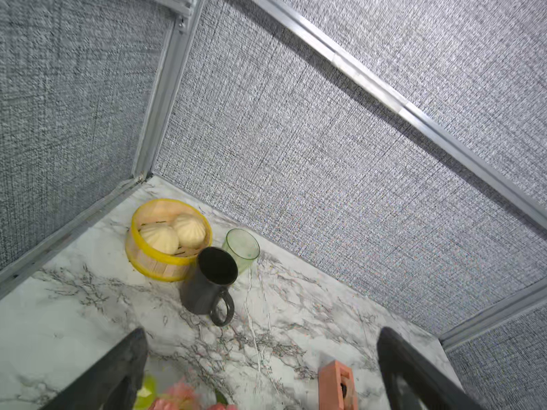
The lateral offset of the tape located at (335, 385) from the gripper fingertips is 14.3 cm right.
The axial distance from the jaws to the tape located at (335, 385) is 17.7 cm.
